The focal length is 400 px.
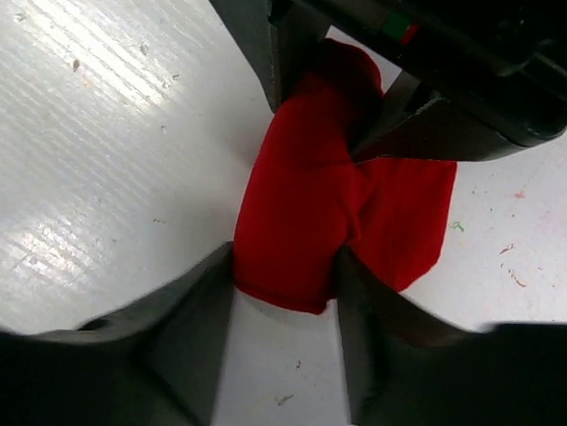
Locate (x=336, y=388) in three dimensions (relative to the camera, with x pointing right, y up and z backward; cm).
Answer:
(2.2, -7.4, -16.9)

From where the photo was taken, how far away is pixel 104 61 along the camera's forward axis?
14.4 cm

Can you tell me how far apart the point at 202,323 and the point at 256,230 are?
4.0cm

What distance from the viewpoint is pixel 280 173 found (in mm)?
125

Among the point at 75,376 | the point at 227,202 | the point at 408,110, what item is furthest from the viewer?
the point at 227,202

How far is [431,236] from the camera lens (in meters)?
0.16

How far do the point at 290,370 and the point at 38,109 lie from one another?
135mm

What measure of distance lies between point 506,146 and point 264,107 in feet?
0.33

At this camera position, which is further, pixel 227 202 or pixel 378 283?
pixel 227 202

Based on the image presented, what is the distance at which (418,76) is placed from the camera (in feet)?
0.23

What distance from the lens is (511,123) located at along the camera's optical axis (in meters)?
0.07

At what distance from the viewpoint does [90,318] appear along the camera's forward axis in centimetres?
14.5

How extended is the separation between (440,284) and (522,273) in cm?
4.8

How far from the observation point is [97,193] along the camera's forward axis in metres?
0.14

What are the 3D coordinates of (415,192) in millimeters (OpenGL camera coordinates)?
(53, 8, -159)

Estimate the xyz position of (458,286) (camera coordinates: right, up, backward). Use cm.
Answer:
(8.2, -3.4, -18.3)

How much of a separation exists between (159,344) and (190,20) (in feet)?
0.41

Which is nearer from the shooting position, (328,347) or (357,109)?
(357,109)

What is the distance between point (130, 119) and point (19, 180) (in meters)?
0.04

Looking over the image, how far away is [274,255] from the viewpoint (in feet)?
0.42

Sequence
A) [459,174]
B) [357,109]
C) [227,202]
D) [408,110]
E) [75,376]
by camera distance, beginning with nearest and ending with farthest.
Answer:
[75,376] → [408,110] → [357,109] → [227,202] → [459,174]

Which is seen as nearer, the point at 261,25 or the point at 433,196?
the point at 261,25

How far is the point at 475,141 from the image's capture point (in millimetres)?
81
